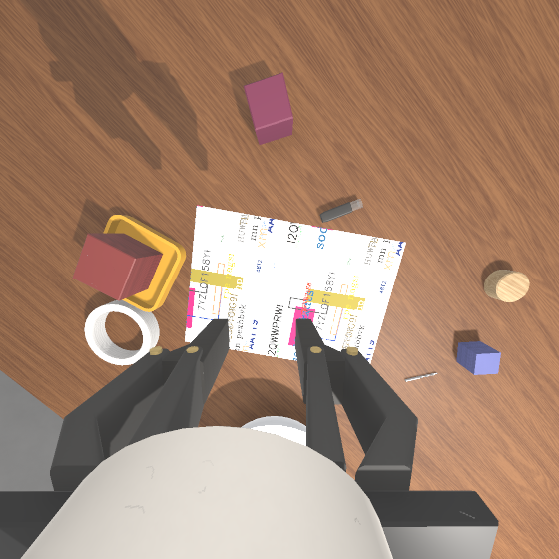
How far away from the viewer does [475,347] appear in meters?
0.32

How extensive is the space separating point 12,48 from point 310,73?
0.37 metres

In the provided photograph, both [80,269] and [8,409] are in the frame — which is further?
[8,409]

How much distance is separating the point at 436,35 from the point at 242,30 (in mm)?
229

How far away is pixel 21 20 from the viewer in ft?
0.87

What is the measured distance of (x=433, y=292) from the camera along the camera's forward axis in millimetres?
321

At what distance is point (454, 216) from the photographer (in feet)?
0.98

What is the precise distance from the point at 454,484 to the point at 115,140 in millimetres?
775

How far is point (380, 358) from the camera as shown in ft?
1.14

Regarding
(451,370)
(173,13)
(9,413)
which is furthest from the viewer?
(9,413)

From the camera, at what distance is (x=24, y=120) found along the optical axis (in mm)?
287

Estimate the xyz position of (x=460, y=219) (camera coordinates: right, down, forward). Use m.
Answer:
(0.247, -0.082, 0.299)

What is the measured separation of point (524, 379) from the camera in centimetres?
34.7

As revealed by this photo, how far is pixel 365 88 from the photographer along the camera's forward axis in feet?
0.89

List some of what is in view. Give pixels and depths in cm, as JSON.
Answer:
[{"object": "tray", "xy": [164, 265], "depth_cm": 32.0}, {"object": "block", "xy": [116, 265], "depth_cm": 25.9}, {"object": "plug", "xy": [340, 210], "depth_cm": 28.9}, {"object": "cube", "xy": [478, 357], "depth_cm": 30.6}]

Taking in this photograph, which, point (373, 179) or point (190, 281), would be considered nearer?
point (373, 179)

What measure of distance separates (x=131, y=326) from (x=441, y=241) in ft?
1.57

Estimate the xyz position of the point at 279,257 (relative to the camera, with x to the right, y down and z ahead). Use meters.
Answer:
(0.001, -0.032, 0.316)
